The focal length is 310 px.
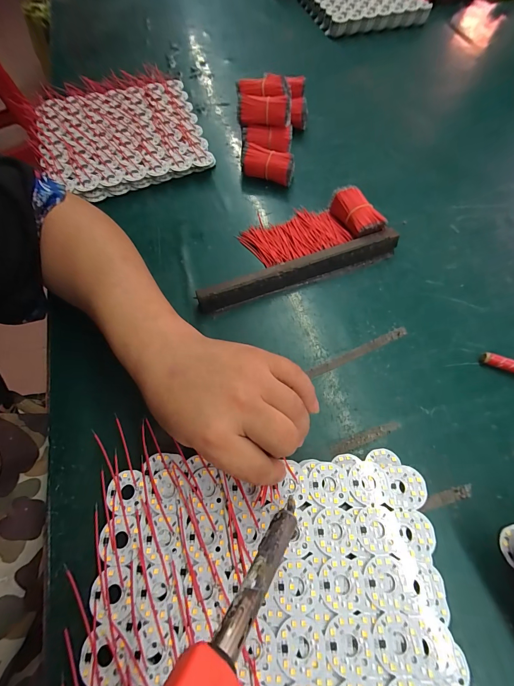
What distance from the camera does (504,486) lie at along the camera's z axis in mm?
252

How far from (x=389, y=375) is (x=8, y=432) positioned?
0.318m

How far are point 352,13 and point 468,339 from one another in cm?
73.3

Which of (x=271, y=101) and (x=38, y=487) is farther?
(x=271, y=101)

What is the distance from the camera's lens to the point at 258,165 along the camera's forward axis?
1.347 ft

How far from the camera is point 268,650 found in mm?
193

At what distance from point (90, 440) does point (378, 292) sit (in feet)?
1.058

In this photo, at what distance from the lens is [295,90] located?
0.479 metres

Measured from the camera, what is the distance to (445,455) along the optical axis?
26.2 cm

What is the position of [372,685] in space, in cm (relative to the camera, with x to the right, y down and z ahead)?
(7.0, 20.7, 18.5)

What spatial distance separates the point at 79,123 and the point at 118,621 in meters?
0.585

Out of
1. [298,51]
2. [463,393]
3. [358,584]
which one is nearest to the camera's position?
[358,584]

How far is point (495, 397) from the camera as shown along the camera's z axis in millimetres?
285

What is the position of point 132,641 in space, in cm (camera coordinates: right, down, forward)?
(-8.0, 19.0, 19.5)

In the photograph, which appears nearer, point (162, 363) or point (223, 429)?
point (223, 429)

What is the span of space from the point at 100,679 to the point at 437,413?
310mm

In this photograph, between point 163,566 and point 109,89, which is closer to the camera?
point 163,566

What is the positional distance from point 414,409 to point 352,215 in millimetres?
224

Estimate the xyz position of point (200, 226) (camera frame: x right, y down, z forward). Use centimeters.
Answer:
(-7.2, -14.8, 38.9)

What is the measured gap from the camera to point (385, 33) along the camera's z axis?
64.4 cm

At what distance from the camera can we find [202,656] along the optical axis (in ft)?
0.390

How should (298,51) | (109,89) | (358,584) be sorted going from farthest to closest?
1. (298,51)
2. (109,89)
3. (358,584)

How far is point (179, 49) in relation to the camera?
0.619 metres
